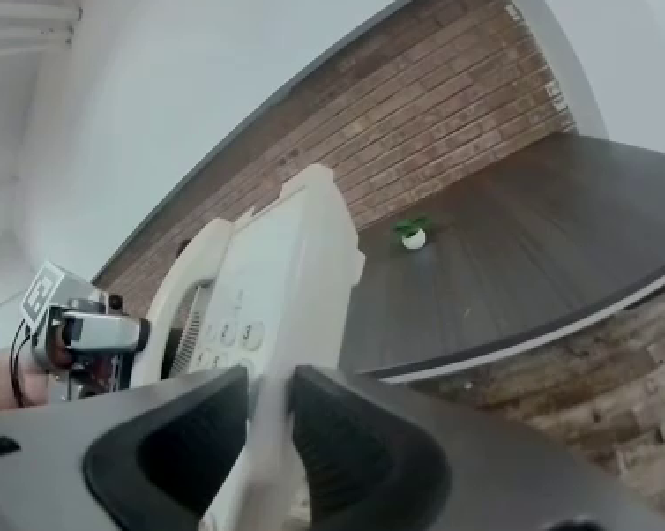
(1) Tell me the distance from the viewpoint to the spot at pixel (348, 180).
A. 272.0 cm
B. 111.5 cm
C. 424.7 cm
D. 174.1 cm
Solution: B. 111.5 cm
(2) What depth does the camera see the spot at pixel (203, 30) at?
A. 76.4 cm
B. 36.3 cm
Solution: A. 76.4 cm
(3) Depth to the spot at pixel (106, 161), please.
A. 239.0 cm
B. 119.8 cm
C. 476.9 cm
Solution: B. 119.8 cm
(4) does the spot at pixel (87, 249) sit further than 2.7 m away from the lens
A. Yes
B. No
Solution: B. No
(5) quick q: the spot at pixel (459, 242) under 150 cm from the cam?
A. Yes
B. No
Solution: A. Yes
